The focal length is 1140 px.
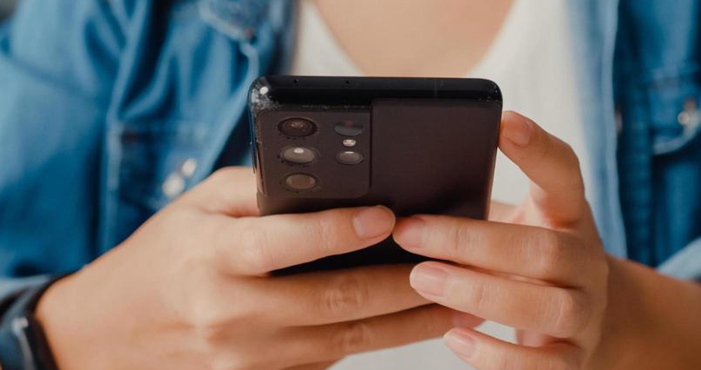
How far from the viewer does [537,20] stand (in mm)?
927

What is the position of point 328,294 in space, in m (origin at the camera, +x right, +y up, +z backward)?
(-0.01, -0.05, -0.54)

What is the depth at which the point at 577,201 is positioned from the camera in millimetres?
549

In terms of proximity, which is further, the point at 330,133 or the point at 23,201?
the point at 23,201

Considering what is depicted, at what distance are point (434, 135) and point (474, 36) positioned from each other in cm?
49

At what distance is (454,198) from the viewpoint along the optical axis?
0.51m

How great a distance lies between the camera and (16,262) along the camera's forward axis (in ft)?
2.74

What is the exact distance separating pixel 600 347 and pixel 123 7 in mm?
483

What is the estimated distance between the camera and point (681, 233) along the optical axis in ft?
2.95

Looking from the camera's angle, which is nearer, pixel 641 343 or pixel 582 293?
pixel 582 293

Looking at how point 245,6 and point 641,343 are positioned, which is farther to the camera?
point 245,6

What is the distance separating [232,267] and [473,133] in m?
0.14

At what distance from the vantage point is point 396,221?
1.68ft

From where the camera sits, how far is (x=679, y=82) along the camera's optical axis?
90cm

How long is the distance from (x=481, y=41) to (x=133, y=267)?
0.41m

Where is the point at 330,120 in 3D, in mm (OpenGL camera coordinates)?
(-7, 25, -444)

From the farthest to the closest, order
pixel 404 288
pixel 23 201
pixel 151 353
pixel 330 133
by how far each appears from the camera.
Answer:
pixel 23 201 → pixel 151 353 → pixel 404 288 → pixel 330 133

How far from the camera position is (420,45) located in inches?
36.4

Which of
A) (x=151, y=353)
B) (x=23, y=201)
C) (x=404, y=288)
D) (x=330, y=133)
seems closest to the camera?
(x=330, y=133)

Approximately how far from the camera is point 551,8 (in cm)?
93

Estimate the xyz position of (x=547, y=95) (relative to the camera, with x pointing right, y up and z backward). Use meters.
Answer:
(0.16, 0.07, -0.92)

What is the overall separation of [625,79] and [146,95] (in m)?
0.38

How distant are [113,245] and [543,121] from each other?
1.17ft
